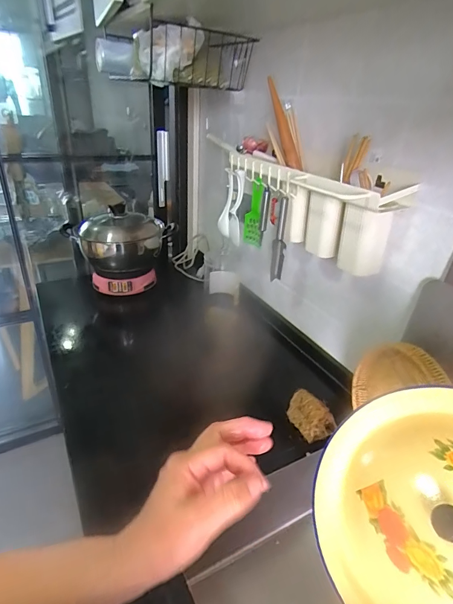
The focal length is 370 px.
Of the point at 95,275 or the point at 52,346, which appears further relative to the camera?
the point at 95,275

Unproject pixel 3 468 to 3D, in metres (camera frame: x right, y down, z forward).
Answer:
(-0.854, 0.638, 1.415)

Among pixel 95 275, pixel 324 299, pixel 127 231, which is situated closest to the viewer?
pixel 324 299

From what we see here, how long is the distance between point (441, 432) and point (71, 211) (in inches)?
52.95

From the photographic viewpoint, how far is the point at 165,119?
3.868ft

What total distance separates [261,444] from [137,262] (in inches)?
35.30

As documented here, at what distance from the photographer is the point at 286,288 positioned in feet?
3.22

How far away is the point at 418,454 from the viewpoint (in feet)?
0.85

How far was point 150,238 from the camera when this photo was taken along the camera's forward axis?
1068 millimetres

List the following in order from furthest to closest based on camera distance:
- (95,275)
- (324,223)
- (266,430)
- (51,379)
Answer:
(51,379), (95,275), (324,223), (266,430)

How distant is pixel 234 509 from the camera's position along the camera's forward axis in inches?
9.81

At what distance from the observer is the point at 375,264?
27.08 inches

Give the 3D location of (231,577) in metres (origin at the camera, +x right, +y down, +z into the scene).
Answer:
(0.009, 0.496, 0.665)

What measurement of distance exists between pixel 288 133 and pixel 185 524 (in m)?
0.75

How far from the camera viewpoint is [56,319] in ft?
3.25

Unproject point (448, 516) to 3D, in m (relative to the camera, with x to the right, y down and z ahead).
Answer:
(0.134, 0.130, 0.223)

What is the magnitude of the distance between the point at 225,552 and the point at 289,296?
1.916 feet

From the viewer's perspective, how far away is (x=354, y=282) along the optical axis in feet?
2.51

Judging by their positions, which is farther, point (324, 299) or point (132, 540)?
point (324, 299)

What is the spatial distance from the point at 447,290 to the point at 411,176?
0.650ft

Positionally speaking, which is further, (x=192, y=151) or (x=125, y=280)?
(x=192, y=151)

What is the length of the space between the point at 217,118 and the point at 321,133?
462 millimetres

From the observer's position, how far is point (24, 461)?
144.5 centimetres
